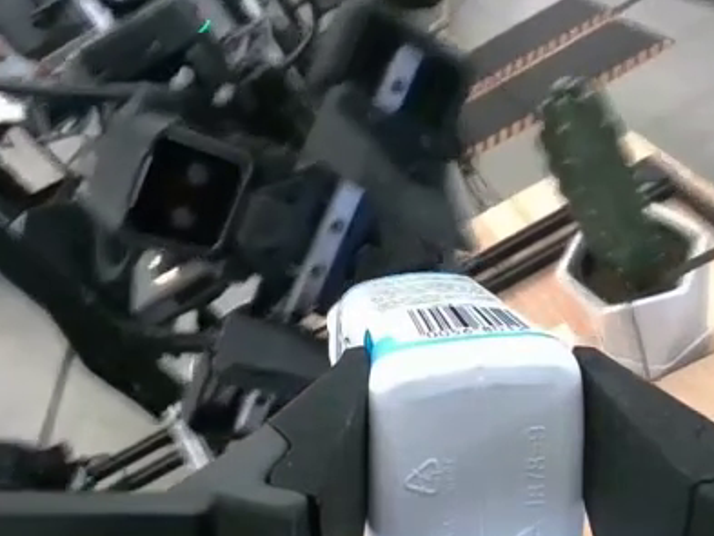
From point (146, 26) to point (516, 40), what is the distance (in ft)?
10.721

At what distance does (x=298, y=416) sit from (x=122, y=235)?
0.168 meters

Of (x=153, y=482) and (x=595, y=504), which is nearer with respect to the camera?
(x=595, y=504)

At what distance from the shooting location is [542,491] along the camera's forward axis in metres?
0.086

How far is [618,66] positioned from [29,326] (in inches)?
138.22

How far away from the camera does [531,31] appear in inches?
125.05

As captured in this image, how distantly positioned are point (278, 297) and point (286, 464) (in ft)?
0.600

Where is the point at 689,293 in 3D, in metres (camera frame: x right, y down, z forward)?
(0.312, 0.024, 0.528)

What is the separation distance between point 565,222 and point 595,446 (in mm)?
810

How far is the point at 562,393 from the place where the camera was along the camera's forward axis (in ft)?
0.279

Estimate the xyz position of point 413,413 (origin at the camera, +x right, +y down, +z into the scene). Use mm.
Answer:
(8, 21, 84)

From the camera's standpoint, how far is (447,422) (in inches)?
3.32

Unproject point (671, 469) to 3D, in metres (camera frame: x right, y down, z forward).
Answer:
(0.036, 0.023, 0.063)

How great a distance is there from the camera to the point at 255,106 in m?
0.289

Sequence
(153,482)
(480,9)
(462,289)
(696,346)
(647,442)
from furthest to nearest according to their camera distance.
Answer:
(480,9)
(153,482)
(696,346)
(462,289)
(647,442)

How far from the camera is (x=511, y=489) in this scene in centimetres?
8.6

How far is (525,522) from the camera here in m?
0.087

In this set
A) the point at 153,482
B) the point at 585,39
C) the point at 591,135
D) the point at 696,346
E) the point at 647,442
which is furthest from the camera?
the point at 585,39

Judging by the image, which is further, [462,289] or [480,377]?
[462,289]

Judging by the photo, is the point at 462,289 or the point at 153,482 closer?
the point at 462,289

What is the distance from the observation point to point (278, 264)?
243 millimetres

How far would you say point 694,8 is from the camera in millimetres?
2737

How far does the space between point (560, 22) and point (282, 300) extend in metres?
3.336
